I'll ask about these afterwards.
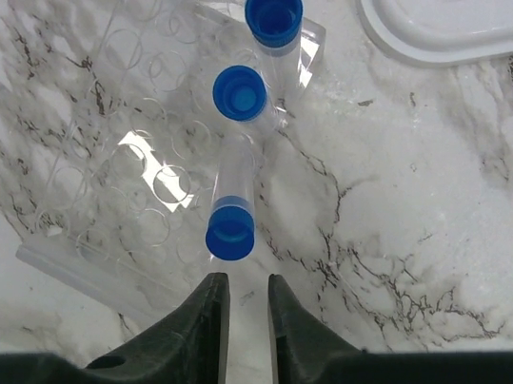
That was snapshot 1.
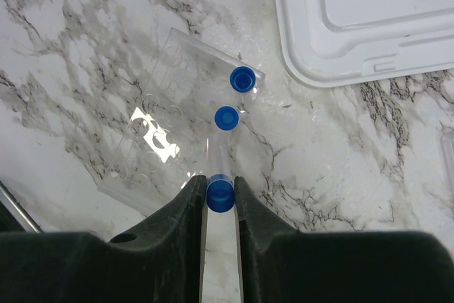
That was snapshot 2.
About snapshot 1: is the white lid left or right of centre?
right
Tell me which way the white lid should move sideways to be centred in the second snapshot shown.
left
